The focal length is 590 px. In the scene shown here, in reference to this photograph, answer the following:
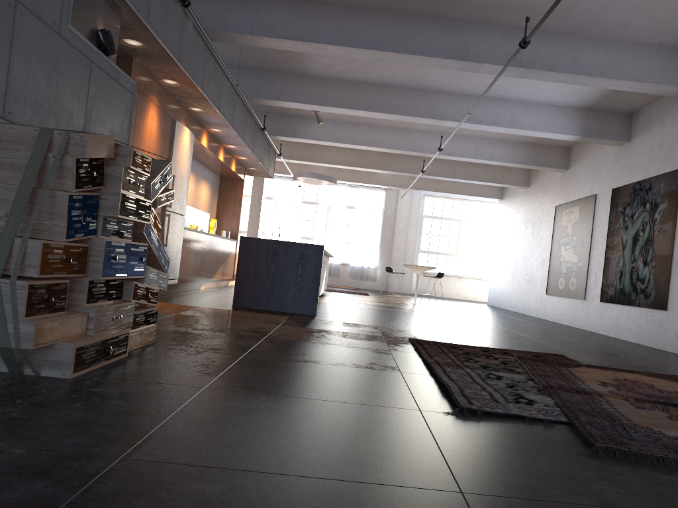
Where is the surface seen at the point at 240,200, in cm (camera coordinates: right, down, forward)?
(-282, -153, 1341)

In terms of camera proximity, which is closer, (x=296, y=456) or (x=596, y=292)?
(x=296, y=456)

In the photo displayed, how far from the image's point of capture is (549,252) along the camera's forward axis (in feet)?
45.9

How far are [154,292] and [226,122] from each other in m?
5.43

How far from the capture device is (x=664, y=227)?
8.94m

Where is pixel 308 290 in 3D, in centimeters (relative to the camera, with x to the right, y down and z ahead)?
(-75, 32, 795)

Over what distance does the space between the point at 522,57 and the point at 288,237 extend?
15.0 meters

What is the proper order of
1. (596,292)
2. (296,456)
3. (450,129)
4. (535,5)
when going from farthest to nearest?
(450,129), (596,292), (535,5), (296,456)

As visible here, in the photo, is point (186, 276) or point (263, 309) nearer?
point (263, 309)

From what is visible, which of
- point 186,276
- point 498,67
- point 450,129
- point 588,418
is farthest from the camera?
point 450,129

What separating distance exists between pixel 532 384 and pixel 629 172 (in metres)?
7.54

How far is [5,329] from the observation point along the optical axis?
8.56ft

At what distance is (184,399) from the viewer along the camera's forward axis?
8.83 feet

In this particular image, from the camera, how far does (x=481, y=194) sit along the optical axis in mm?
19059

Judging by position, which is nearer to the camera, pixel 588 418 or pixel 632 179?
pixel 588 418

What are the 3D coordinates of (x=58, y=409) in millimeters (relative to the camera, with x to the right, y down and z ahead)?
(-1209, 567, 2322)

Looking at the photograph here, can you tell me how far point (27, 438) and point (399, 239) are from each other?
19868 millimetres

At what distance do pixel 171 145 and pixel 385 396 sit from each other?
5.97m

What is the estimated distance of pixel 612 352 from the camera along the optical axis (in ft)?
24.0

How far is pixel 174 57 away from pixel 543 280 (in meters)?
10.5

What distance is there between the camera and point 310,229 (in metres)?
21.8

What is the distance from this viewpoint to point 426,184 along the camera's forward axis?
1902cm

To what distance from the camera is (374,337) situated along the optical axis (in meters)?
6.14
